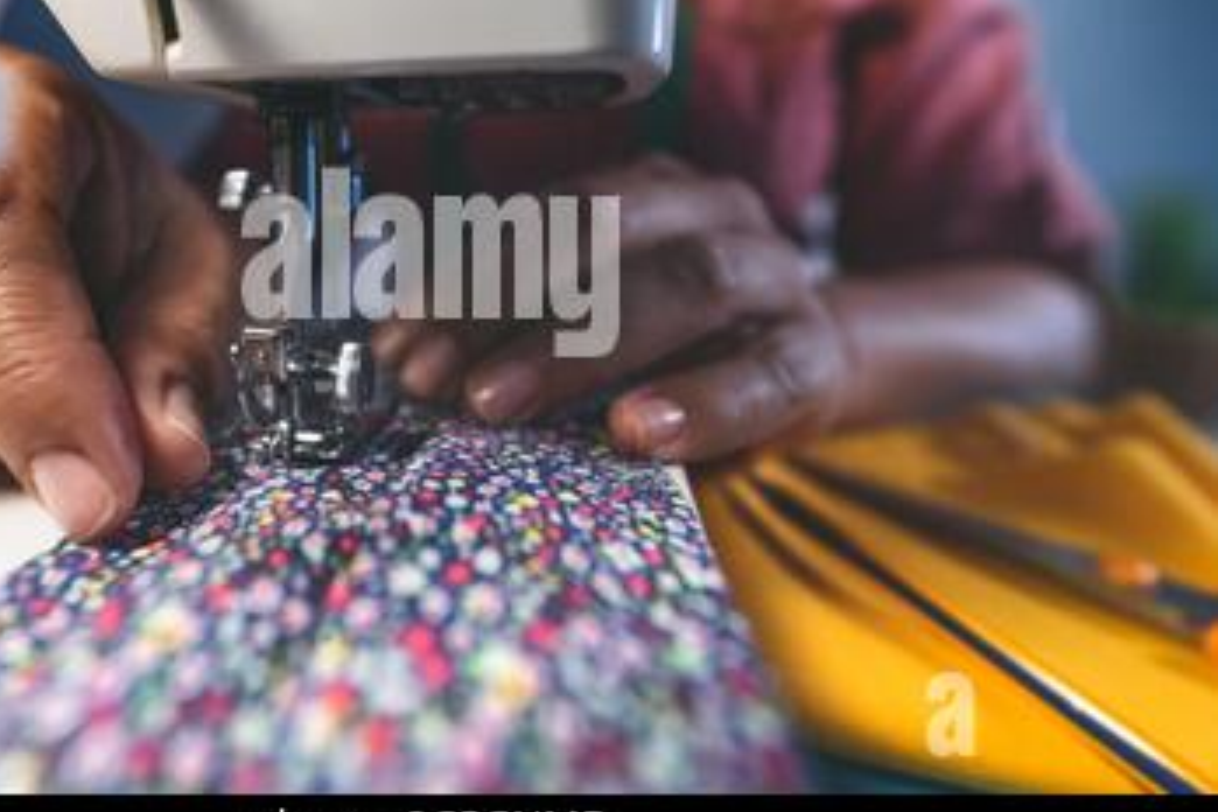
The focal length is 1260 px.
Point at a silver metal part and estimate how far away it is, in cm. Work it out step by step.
Location: (306, 355)
Edge pixels: (299, 89), (313, 463)
Size in pixels = sqrt((313 - 299)**2 + (463 - 89)**2) = 374 px
True size ~ 6.1 cm
Depth = focal length * true size / size in pixels = 1260 * 6.1 / 374 = 20.6 cm
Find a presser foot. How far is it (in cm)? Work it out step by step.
Location: (309, 393)
Edge pixels: (232, 351), (376, 432)
Size in pixels = sqrt((376 - 232)**2 + (432 - 351)**2) = 165 px
True size ~ 2.7 cm
Depth = focal length * true size / size in pixels = 1260 * 2.7 / 165 = 20.6 cm
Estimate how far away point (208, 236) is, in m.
0.255
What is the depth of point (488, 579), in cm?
17.1
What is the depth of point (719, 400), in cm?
25.2
